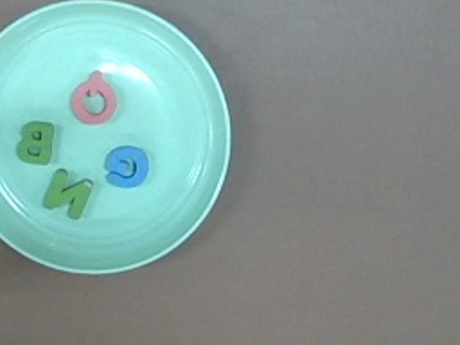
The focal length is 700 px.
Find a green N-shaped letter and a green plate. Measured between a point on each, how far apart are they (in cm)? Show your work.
Green N-shaped letter: pixel (63, 193), depth ≈ 52.5 cm
Green plate: pixel (92, 117), depth ≈ 51.4 cm
Difference across the image ≈ 6.0 cm
Depth difference = 52.5 - 51.4 = 1.1 cm
Straight-line distance = √(difference across the image² + depth difference²) = √(6.0² + 1.1²) = 6.1 cm
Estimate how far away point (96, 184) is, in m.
0.528
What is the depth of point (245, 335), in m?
0.559
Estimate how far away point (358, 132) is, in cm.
52.3
